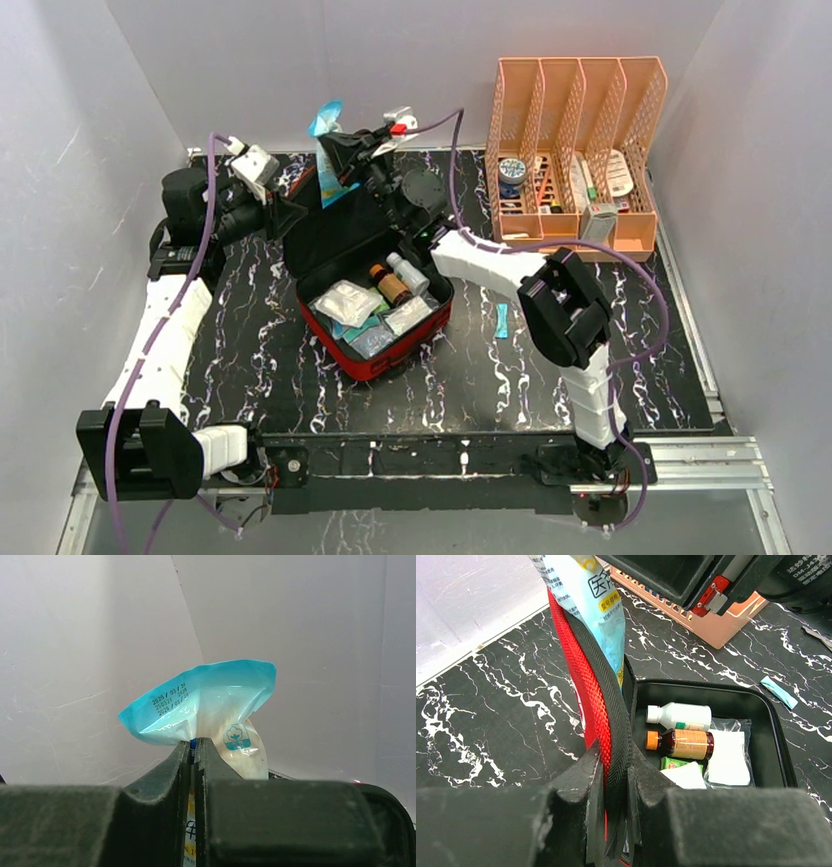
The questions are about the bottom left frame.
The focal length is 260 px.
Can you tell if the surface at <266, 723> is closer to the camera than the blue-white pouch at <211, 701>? Nope.
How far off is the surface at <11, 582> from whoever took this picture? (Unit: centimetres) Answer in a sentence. The surface at <11, 582> appears at a camera distance of 42.2 cm.
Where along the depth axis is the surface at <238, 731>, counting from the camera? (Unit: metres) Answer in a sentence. Along the camera's viewing axis, the surface at <238, 731> is 0.140 m out.
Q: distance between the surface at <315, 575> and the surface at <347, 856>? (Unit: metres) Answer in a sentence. The surface at <315, 575> and the surface at <347, 856> sit about 0.461 m from each other.
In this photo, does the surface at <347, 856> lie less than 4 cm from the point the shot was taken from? Yep.
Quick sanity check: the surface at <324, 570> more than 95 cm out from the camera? Nope.
